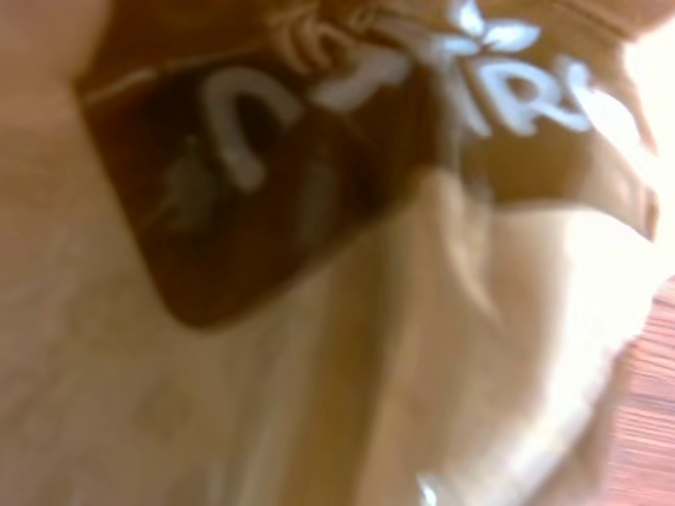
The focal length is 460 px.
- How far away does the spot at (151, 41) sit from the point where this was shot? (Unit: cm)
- ~16.8 cm
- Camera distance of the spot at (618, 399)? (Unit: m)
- ~0.274 m
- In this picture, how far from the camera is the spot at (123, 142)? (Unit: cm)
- ~18.5 cm
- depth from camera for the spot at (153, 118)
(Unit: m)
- ~0.182 m
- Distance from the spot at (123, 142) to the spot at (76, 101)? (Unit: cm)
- ~2.3 cm
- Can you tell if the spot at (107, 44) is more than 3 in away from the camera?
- Yep
